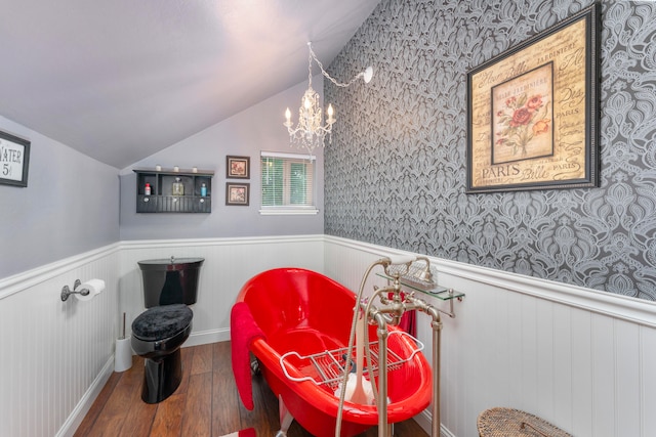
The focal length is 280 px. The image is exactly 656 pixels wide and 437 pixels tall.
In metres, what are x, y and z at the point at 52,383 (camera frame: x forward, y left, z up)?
(1.45, 1.45, -0.87)

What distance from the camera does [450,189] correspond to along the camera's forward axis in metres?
1.58

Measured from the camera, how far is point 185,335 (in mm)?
2010

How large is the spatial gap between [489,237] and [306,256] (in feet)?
7.20

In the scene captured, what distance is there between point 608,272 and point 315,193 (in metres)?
2.70

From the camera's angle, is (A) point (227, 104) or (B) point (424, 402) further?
(A) point (227, 104)

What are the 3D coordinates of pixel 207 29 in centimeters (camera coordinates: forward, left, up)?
(127, 55, 87)

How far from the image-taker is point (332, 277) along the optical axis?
306cm

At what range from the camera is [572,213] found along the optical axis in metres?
1.05

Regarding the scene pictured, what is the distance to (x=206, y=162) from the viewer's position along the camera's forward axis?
2.88 metres

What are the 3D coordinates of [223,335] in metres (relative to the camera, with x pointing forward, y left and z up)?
(2.92, 1.10, -1.24)

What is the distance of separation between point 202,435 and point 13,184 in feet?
5.37

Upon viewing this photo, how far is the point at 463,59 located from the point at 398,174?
2.61 feet

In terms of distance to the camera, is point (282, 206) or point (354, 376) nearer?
point (354, 376)

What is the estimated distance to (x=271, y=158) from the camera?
3.18 metres

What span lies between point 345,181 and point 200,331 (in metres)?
2.15

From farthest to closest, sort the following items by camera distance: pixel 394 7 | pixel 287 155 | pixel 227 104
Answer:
pixel 287 155 → pixel 227 104 → pixel 394 7

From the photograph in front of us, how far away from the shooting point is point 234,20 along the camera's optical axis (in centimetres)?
134

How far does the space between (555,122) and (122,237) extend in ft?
10.8

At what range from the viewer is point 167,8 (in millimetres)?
1026

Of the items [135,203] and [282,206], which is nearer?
[135,203]

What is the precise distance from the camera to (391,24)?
81.6 inches

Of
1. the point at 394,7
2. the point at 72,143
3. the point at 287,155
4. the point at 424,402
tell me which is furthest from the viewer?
the point at 287,155
